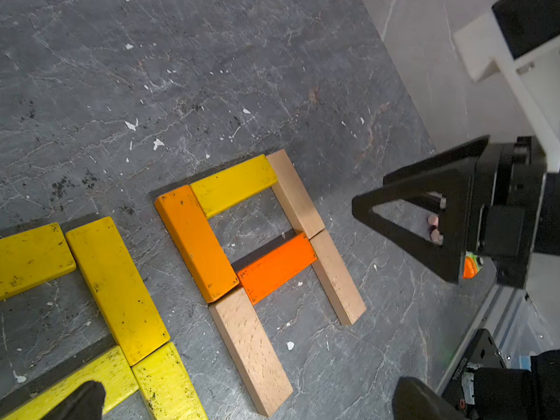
Find the distance between the yellow block at pixel column 168, row 391 and the camera. Answer in cm. Roughly is fine. 20
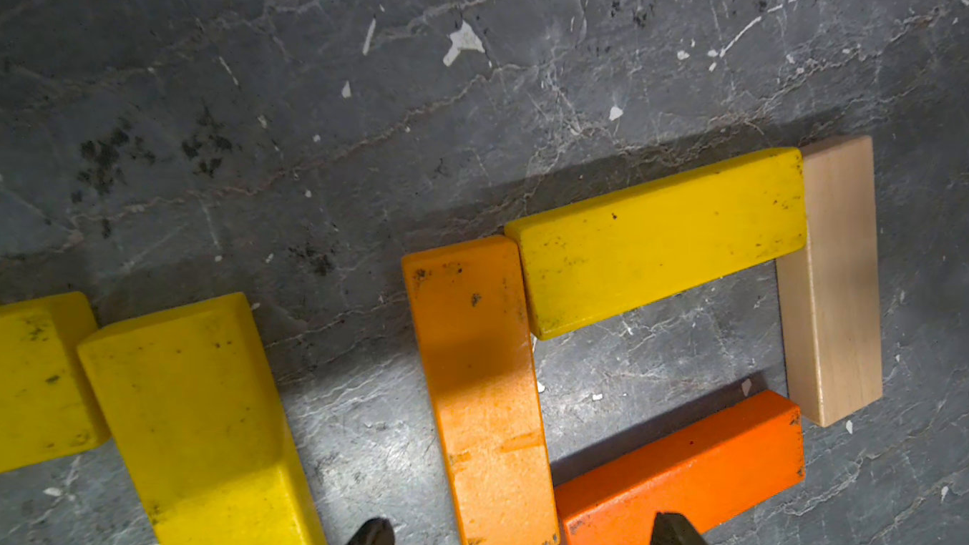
Find the distance between the orange block at pixel column 708, row 471 and the camera. Answer in cm. Roughly is fine. 15
